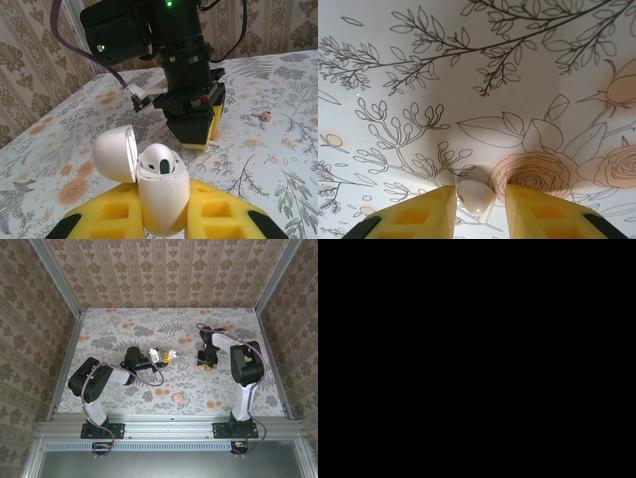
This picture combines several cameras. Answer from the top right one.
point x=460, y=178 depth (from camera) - 91 mm
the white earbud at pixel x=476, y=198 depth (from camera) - 87 mm
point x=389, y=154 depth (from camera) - 86 mm
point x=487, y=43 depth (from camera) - 57 mm
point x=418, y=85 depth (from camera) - 66 mm
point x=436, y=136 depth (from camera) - 78 mm
